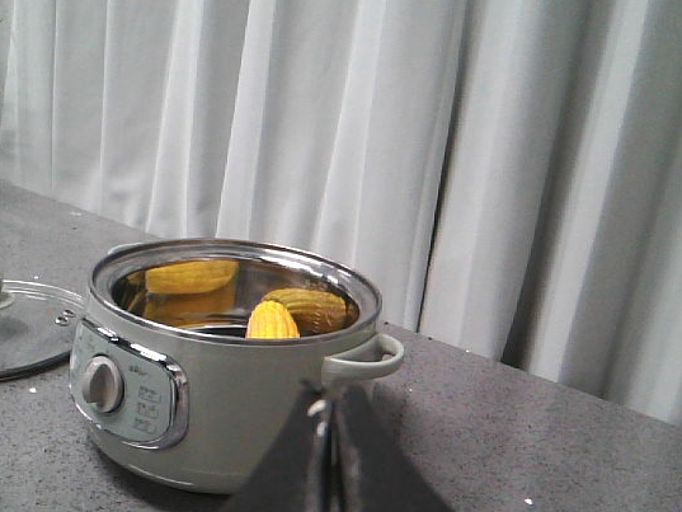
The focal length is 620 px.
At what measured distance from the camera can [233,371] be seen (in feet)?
1.345

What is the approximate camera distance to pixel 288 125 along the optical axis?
0.900m

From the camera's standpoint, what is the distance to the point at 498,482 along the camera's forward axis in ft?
1.740

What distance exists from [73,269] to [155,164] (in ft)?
0.926

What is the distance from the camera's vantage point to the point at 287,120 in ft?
2.946

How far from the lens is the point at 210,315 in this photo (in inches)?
24.25

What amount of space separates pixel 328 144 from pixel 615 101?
1.233ft

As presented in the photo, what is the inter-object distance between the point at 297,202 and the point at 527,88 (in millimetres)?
365

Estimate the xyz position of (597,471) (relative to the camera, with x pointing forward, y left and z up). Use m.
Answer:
(0.566, -0.231, -0.195)

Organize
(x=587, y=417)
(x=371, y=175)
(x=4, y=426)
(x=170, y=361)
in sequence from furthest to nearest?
(x=371, y=175) → (x=587, y=417) → (x=4, y=426) → (x=170, y=361)

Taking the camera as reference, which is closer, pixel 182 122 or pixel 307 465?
pixel 307 465

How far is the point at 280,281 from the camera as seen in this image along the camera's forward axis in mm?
622

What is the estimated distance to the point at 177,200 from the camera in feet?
3.454

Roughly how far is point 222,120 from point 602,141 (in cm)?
56.1

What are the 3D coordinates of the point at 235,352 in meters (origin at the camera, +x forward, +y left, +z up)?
(0.408, 0.069, -0.063)

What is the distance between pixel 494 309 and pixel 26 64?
0.978 metres

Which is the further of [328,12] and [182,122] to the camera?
[182,122]

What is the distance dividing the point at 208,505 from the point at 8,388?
241 mm

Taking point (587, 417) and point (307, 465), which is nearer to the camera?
point (307, 465)

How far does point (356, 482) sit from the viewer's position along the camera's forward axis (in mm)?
83

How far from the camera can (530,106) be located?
0.700 meters

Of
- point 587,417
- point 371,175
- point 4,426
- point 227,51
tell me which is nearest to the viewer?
point 4,426

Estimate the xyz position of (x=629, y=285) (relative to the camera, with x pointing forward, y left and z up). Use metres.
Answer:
(0.723, -0.332, -0.034)
